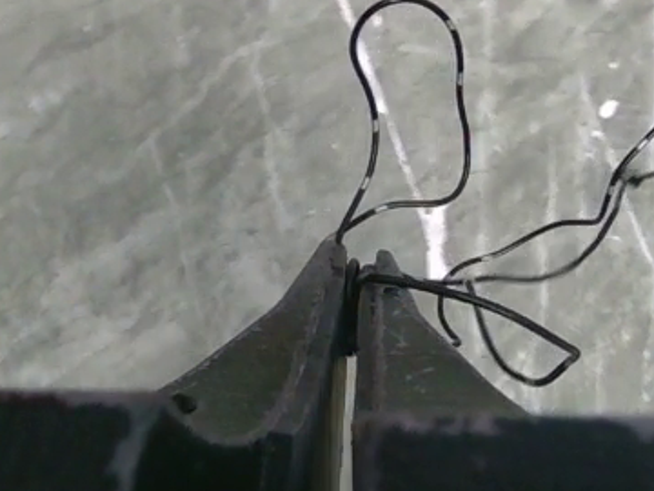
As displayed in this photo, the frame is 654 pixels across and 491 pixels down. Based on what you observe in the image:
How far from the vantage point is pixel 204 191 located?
21.2 centimetres

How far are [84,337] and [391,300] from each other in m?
0.116

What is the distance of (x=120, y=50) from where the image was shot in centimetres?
19.8

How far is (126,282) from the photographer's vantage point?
0.207m

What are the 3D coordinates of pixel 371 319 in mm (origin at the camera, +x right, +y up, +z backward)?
(6, -10, -107)

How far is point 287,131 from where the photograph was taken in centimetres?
22.0

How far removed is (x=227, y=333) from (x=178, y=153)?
5.1 centimetres

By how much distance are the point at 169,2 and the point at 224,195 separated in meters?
0.052

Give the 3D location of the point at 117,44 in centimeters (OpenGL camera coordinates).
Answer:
(-5.2, 5.1, -19.7)

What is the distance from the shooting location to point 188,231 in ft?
0.695

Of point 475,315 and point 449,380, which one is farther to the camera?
point 475,315

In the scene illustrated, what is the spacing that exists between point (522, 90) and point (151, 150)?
0.122m

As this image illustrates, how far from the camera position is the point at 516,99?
0.252m

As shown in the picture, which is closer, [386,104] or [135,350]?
[135,350]

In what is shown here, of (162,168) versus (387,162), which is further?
(387,162)

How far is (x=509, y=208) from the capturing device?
25.7 cm

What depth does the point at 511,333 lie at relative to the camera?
10.39 inches

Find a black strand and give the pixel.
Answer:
(453, 106)
